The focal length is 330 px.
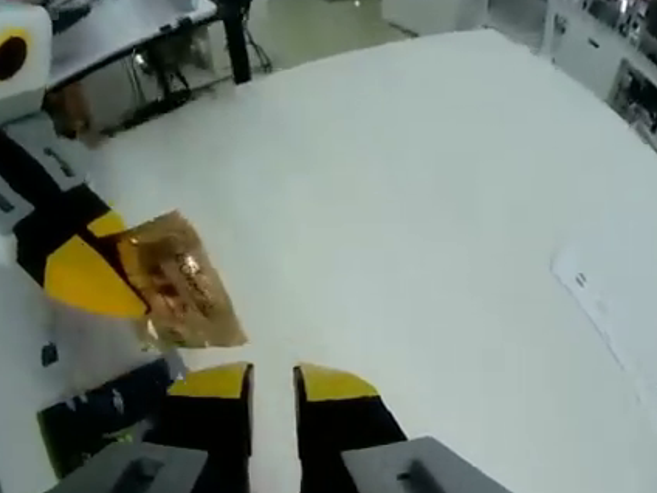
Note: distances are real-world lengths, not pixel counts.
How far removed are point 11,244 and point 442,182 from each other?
360mm

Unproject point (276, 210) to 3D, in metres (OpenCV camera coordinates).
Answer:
(-0.049, -0.034, 0.305)

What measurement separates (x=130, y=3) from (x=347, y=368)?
0.597 m

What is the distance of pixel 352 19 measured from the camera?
2409mm

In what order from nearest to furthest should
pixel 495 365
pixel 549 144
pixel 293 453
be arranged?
1. pixel 293 453
2. pixel 495 365
3. pixel 549 144

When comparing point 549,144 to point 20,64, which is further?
point 549,144

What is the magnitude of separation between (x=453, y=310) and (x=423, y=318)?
28 millimetres

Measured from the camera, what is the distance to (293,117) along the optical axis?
0.385m

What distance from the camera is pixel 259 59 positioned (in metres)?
1.801

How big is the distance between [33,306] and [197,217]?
20.2 centimetres

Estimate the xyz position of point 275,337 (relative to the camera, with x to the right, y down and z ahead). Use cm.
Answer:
(-3.9, 6.9, 24.0)

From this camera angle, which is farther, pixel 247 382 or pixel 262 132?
pixel 262 132

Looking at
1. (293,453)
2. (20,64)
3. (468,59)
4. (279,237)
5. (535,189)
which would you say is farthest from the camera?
(468,59)

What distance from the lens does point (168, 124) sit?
37.6cm

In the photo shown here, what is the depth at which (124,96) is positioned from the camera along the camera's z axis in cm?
141.0

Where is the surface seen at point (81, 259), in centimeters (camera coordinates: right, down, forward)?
(-10.0, 0.8, 10.7)

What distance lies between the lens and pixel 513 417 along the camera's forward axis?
20.8 centimetres

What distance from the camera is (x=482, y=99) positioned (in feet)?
1.440

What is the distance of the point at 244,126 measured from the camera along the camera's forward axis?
1.224 feet

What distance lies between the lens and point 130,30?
0.286 meters

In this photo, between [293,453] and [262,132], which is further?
[262,132]

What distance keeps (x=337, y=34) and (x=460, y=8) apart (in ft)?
3.283

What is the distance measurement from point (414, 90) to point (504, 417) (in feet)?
1.394
